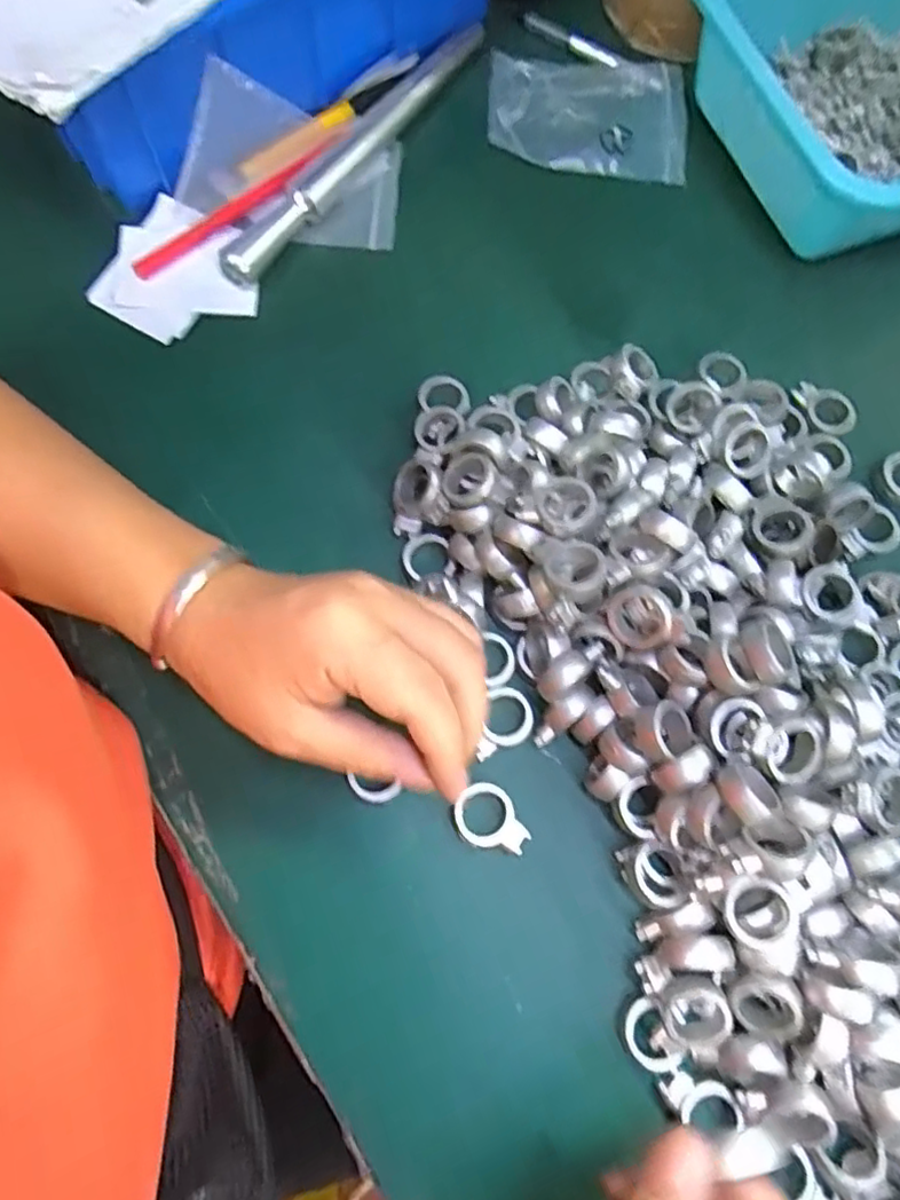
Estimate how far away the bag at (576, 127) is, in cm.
42.0
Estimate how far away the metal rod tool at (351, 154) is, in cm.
40.1
